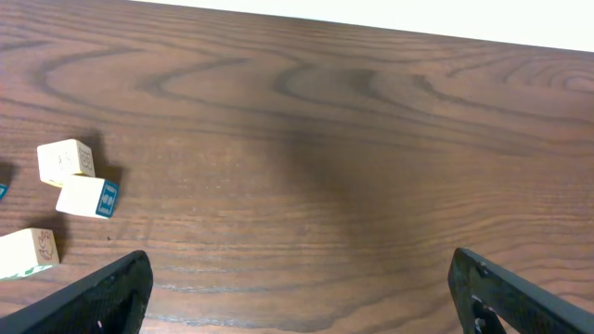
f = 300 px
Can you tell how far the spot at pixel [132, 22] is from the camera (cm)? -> 32.7 cm
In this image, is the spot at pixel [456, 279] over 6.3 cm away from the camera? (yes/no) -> yes
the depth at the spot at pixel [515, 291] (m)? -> 0.068 m
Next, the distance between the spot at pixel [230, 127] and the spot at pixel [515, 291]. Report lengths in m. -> 0.277 m
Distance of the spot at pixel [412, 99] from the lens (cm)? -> 35.1 cm
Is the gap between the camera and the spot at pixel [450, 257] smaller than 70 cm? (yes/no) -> yes
